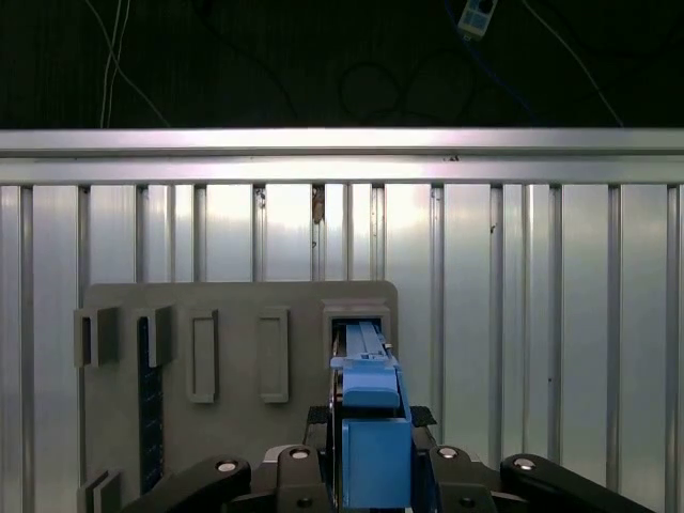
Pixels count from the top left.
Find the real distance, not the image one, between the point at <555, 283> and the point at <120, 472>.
31.8 centimeters
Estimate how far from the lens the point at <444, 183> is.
28.6 centimeters
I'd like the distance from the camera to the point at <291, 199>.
28.6 centimeters
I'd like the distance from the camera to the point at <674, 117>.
110.4 centimeters
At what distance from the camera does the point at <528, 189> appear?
28.6 centimeters
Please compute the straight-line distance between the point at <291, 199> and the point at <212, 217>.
5.5 centimeters
